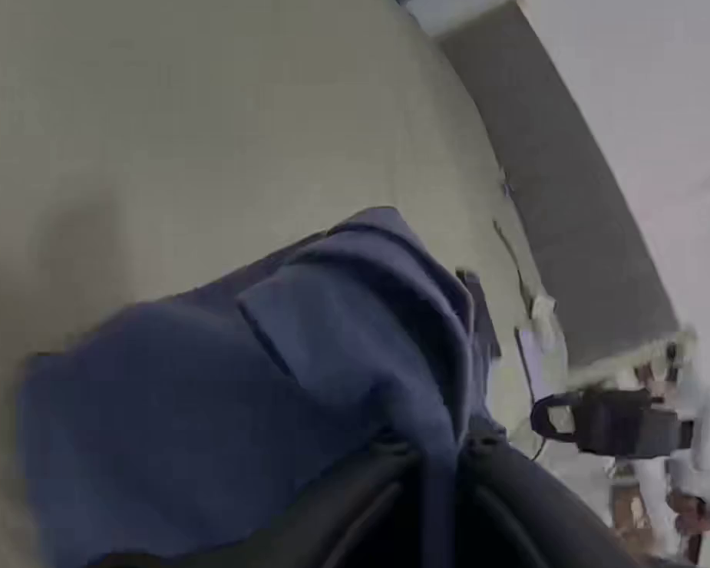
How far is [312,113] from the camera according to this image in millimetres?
477

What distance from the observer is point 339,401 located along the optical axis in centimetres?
10.7

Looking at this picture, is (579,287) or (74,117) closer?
(74,117)

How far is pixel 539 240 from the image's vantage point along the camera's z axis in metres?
0.991

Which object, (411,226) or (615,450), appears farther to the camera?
(411,226)

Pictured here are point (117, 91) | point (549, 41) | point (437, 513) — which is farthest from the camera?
point (549, 41)

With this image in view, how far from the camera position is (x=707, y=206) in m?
3.625

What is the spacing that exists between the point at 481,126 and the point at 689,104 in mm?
1901

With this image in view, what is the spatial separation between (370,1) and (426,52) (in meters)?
0.327

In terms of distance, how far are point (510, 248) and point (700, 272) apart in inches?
166.46

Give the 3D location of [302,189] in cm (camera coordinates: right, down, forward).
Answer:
(-5.2, -9.0, 41.6)

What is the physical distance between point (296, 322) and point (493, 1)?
1.465 meters

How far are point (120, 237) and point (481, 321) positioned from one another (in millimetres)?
588

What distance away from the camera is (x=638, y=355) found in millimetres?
831

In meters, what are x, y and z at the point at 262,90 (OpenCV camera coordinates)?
(-0.099, -0.189, 0.407)

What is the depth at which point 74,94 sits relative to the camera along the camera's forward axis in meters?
0.226

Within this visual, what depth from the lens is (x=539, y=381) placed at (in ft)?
2.735

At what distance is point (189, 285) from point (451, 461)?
0.225 m

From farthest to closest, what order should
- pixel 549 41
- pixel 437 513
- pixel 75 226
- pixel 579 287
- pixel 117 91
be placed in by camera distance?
pixel 549 41, pixel 579 287, pixel 117 91, pixel 75 226, pixel 437 513

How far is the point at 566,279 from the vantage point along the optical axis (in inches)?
37.20

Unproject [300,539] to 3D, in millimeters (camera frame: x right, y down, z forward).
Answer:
(-11, 43, 67)

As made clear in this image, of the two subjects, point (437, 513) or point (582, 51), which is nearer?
point (437, 513)

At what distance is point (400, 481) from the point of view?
0.085 metres
